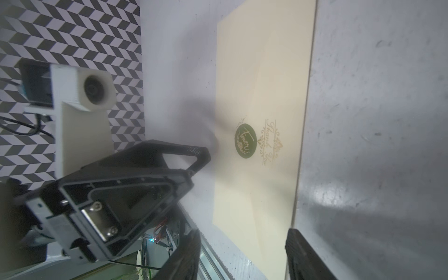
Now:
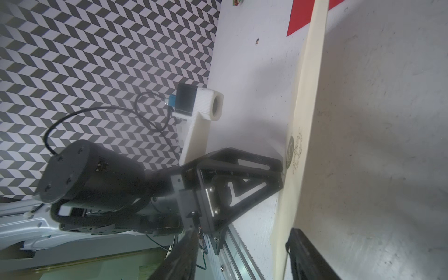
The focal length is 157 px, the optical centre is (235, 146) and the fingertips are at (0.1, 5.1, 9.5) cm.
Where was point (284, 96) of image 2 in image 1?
[214, 58]
